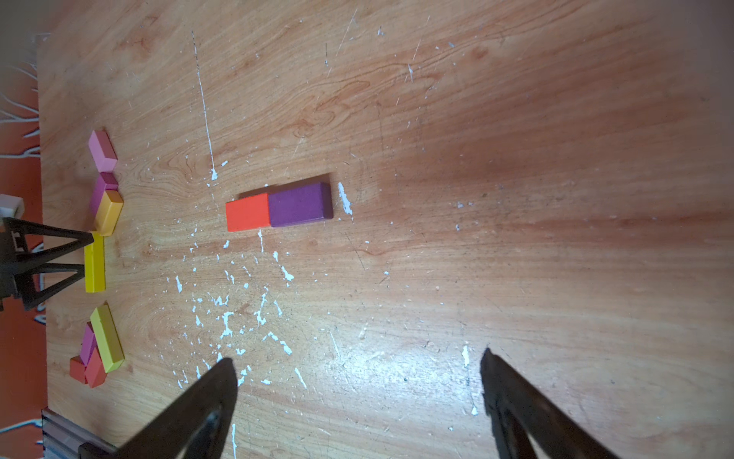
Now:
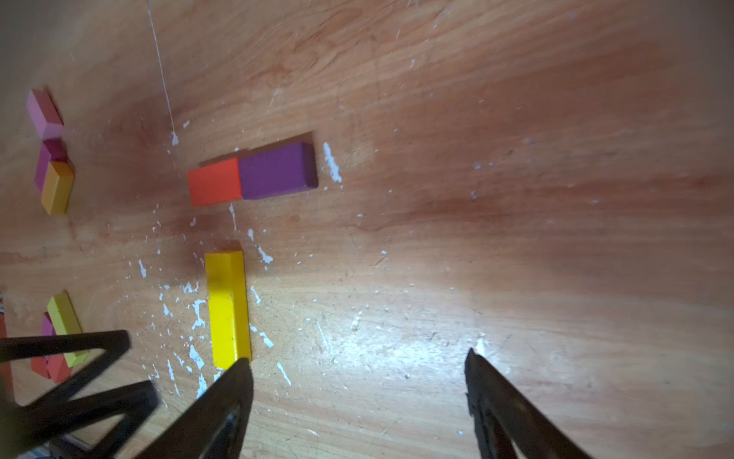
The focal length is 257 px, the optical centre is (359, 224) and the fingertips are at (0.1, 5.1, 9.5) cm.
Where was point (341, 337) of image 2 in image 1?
[350, 344]
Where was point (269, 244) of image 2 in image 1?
[291, 264]
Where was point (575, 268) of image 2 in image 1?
[537, 288]
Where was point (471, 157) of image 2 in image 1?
[455, 198]
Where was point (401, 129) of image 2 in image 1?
[400, 174]
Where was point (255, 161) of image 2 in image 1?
[282, 196]
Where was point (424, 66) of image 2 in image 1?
[418, 127]
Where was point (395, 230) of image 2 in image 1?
[395, 254]
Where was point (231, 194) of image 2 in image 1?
[260, 221]
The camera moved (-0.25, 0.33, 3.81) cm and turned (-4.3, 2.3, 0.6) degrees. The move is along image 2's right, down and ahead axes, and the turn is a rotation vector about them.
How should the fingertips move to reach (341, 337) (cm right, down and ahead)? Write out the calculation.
In image 1: (350, 344)
Lens distortion: small, but non-square pixels can throw off triangulation
Estimated depth ≈ 18.1 cm
Right of the camera ≈ -1.3 cm
Down from the camera ≈ 7.4 cm
From the fingertips = (right, down, depth) - fingertips = (-1.3, 7.4, 18.1) - (0.1, 5.1, 9.5) = (-1.4, 2.3, 8.6) cm
Would the fingertips close on that exact spot? no
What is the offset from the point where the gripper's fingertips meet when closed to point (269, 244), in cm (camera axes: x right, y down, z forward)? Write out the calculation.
In image 1: (291, 264)
Lens distortion: small
Without the rotation = (291, 264) rotated by (4.3, -2.3, -0.6) degrees = (281, 246)
Disparity in x = 281 - 269 = 12 px
Pixels from centre = 281 - 359 = -78 px
Depth = (focal length · move right - pixels from centre · move ahead) / disparity = (257 · (-0.25) - (-78) · 3.81) / 12 = (-64.25 - (-297.18)) / 12 = 232.93 / 12 = 19.4 cm
Right of the camera = (x - centre x) · depth / focal length = (269 - 359) · 19.4 / 257 = -6.8 cm
Down from the camera = (y - centre y) · depth / focal length = (244 - 224) · 19.4 / 257 = 1.5 cm
From the fingertips = (right, down, depth) - fingertips = (-6.8, 1.5, 19.4) - (0.1, 5.1, 9.5) = (-6.9, -3.6, 9.9) cm
Would the fingertips close on that exact spot? no
